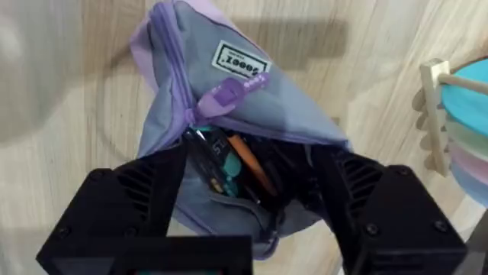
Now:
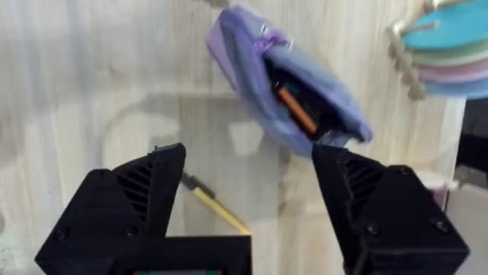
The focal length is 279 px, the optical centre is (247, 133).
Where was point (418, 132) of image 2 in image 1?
hidden
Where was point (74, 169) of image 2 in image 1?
out of view
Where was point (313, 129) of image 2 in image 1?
[273, 192]
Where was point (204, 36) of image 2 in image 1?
[132, 34]
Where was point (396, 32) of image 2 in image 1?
[433, 76]
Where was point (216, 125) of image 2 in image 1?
hidden
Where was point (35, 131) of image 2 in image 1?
out of view
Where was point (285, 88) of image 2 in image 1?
[237, 138]
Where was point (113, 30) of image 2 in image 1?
out of view
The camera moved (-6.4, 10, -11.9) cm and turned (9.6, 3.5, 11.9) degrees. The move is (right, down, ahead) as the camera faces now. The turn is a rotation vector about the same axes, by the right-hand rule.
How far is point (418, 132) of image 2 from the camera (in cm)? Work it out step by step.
Same point in image 1: hidden, so can't triangulate
Depth ≈ 44.2 cm
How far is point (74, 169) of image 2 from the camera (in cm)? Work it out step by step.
Same point in image 1: out of view, so can't triangulate
Depth ≈ 34.5 cm
